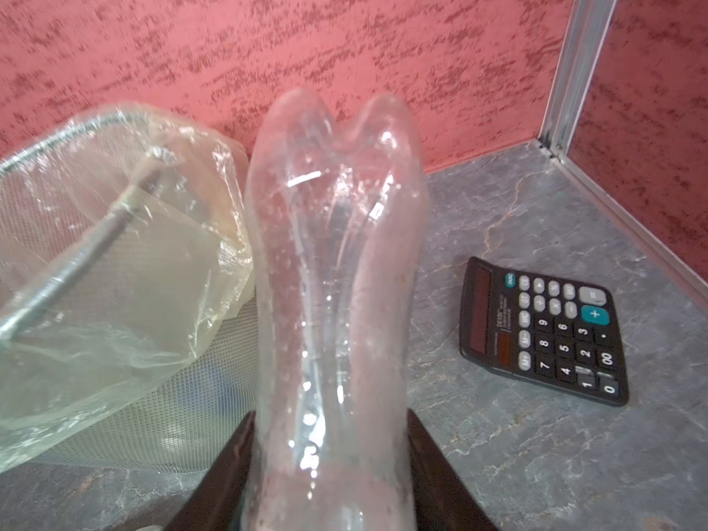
Comparing the spot at pixel <0, 405> and the spot at pixel <559, 326>, the smaller distance from the camera belongs to the spot at pixel <0, 405>.
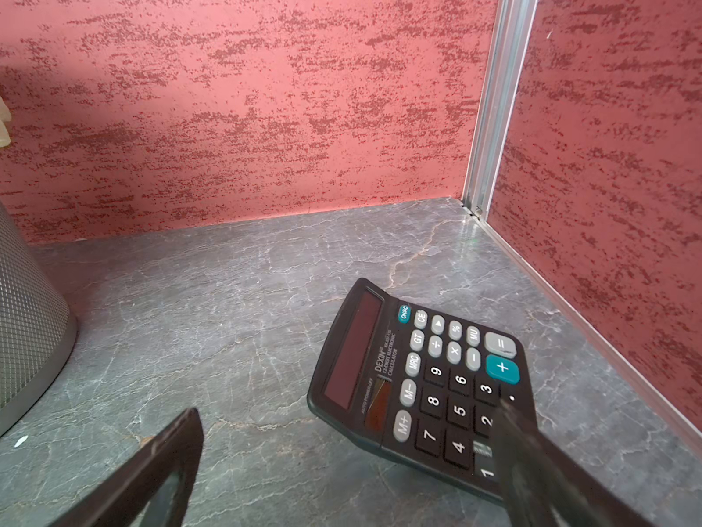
Comparing the spot at pixel <0, 45> and the spot at pixel <643, 19>, the smaller distance from the camera belongs to the spot at pixel <643, 19>.
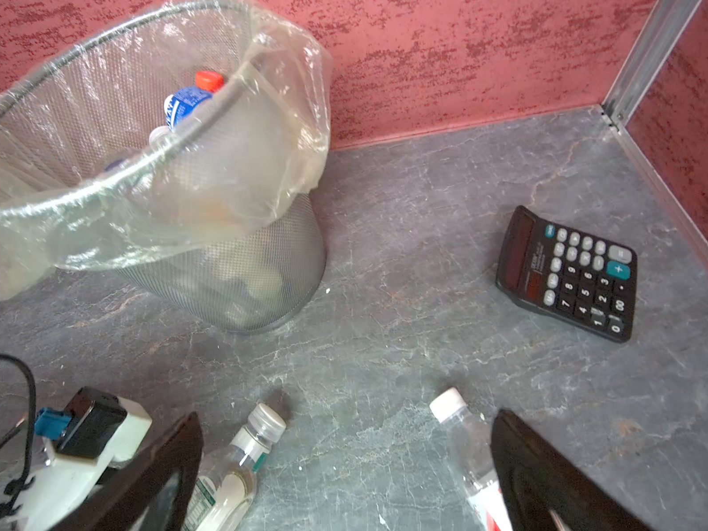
Comparing the spot at pixel <449, 185> and the spot at pixel <540, 314>, the smaller distance from the camera belongs to the spot at pixel <540, 314>.
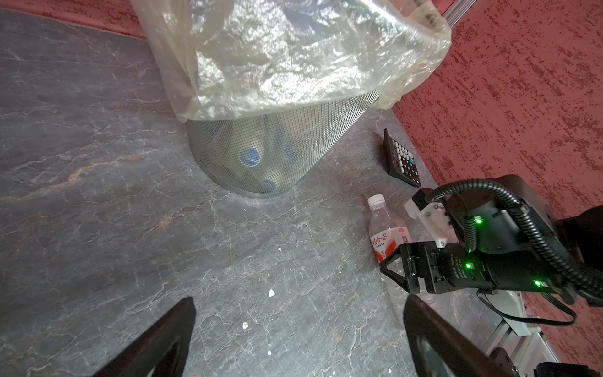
Comparing the spot at pixel <434, 105> and the spot at pixel <100, 213>, the smaller distance from the camera belongs to the spot at pixel <100, 213>.
